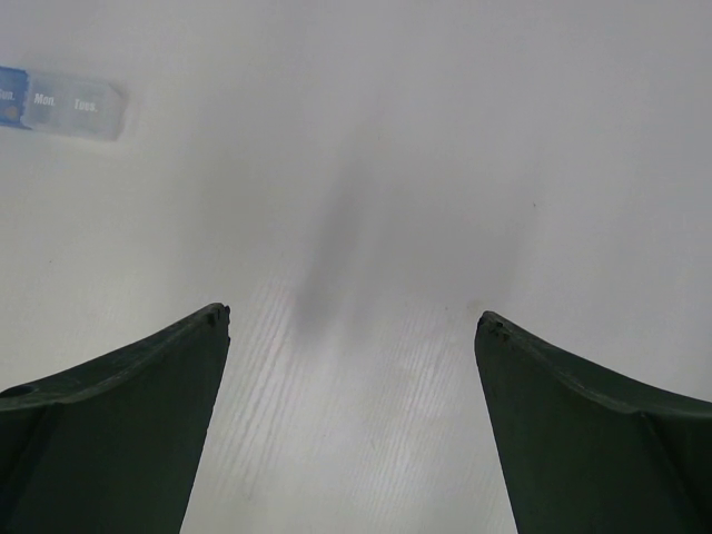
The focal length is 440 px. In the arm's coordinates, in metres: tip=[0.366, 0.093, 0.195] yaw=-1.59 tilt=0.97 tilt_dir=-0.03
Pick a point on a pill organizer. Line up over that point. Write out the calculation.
Pill organizer: pixel (62, 105)
Where the gripper would land: (348, 313)
Offset right in the picture ~ -0.204 m
Offset up in the picture ~ 0.145 m
Picture right, in the arm's axes = (cos(yaw), sin(yaw)) = (cos(-1.59), sin(-1.59)) = (-0.019, -1.000)
Picture up, in the arm's axes = (-sin(yaw), cos(yaw)) = (1.000, -0.019)
Move = offset right * picture right + offset up * picture up = -0.204 * (-0.019, -1.000) + 0.145 * (1.000, -0.019) = (0.149, 0.201) m
Target = tip + move = (0.366, 0.093) + (0.149, 0.201) = (0.515, 0.294) m
Length of the move = sqrt(0.149**2 + 0.201**2) = 0.250 m
Already lined up (within 0.02 m)? 0.250 >= 0.02, so no
